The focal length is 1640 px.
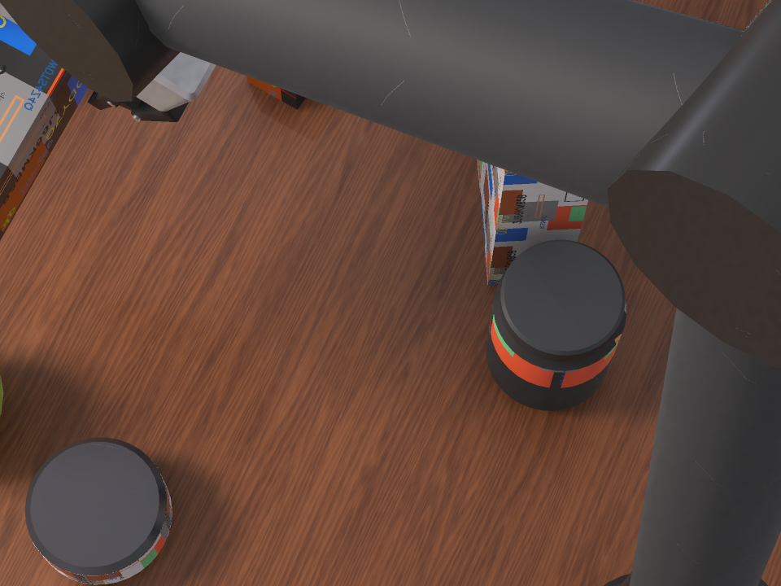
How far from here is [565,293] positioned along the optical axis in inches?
37.70

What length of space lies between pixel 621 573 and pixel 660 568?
29.9 cm

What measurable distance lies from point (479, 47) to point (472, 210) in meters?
0.625

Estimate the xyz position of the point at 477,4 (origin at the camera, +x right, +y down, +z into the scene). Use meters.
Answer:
(0.025, -0.083, 0.471)

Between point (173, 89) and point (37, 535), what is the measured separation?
1.188 feet

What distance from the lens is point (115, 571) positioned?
969 millimetres

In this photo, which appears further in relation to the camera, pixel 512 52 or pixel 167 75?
pixel 167 75

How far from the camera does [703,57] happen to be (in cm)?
43.1

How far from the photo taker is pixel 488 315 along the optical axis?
1.062m

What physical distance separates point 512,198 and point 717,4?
0.976 feet

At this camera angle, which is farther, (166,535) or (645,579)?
(166,535)

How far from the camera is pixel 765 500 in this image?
0.598m

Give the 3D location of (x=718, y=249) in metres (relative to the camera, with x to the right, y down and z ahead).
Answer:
(0.083, -0.011, 0.415)

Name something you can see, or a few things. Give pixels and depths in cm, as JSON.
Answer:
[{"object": "jar", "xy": [555, 325], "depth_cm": 95.0}]

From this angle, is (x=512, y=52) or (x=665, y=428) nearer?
(x=512, y=52)

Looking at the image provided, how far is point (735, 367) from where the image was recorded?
1.625 feet

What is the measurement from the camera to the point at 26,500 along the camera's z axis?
983 mm

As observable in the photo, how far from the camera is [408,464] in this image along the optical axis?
1025mm
